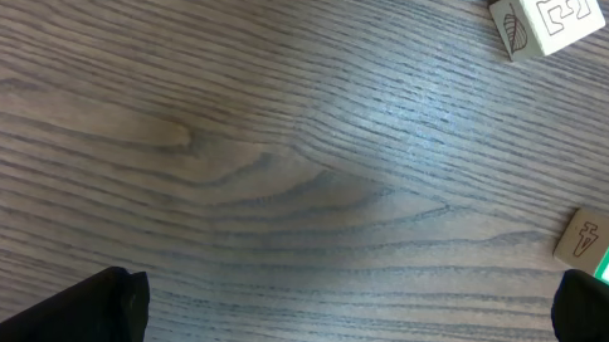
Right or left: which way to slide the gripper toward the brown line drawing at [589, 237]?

Easy: right.

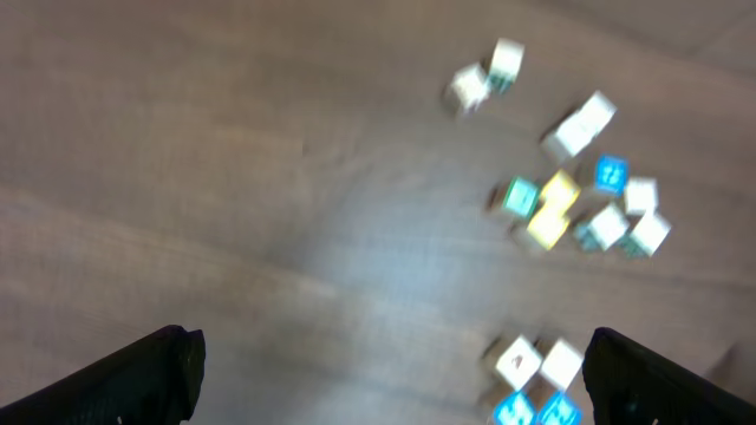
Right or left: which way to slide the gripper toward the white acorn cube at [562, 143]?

Easy: right.

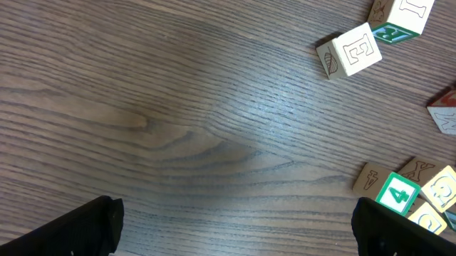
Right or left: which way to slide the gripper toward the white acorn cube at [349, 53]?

Easy: right.

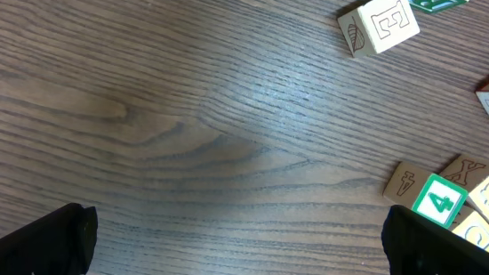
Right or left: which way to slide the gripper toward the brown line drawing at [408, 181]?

Easy: right.

